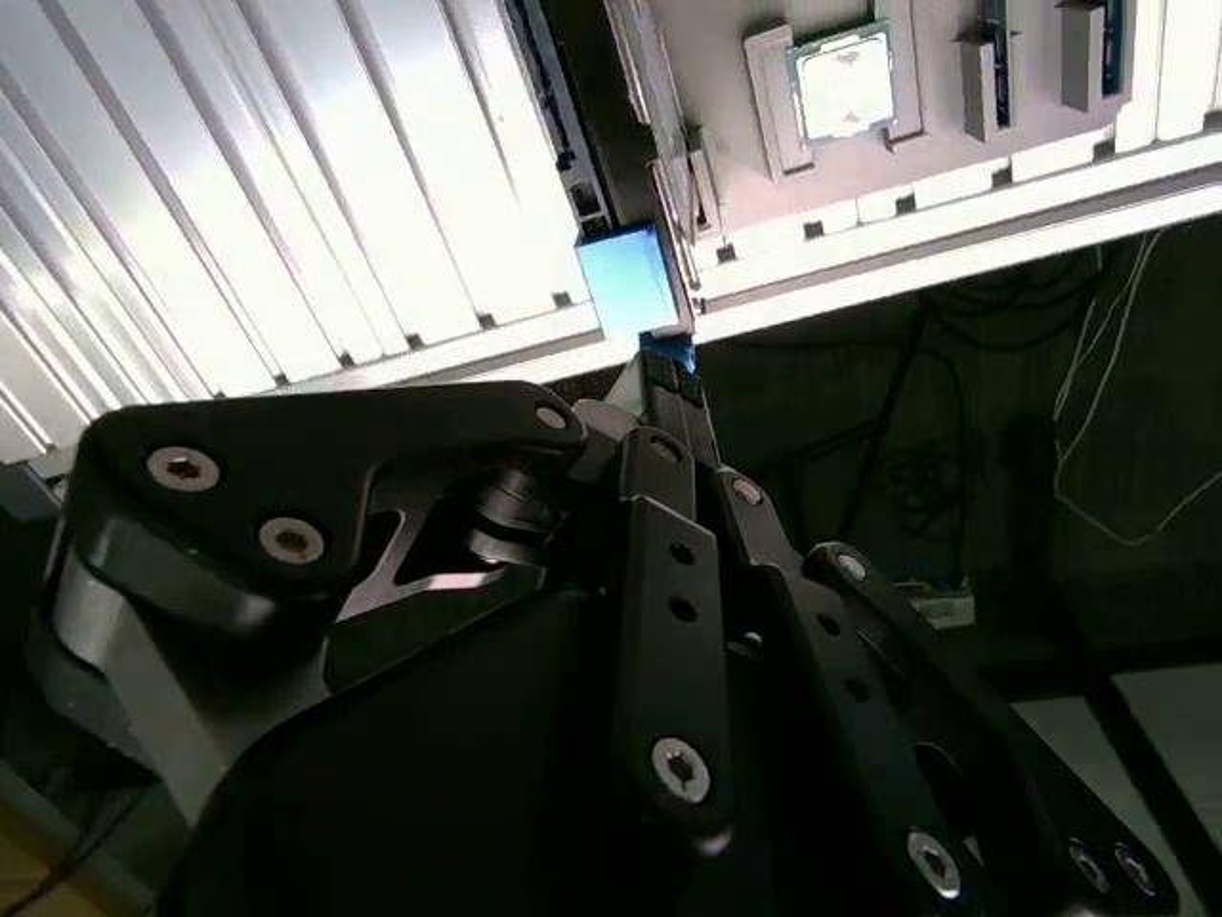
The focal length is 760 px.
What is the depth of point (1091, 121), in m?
0.30
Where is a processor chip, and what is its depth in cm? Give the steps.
Position in the image: (842, 71)
Opposite edges: (796, 94), (891, 74)
Span in pixels = √((891 − 796)² + (94 − 74)²) = 97 px
Physical span ≈ 3.6 cm
Distance = focal length × physical span ÷ span in pixels = 760 × 3.6 ÷ 97 = 28.2 cm
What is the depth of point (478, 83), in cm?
31.2
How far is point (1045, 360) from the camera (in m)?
1.26
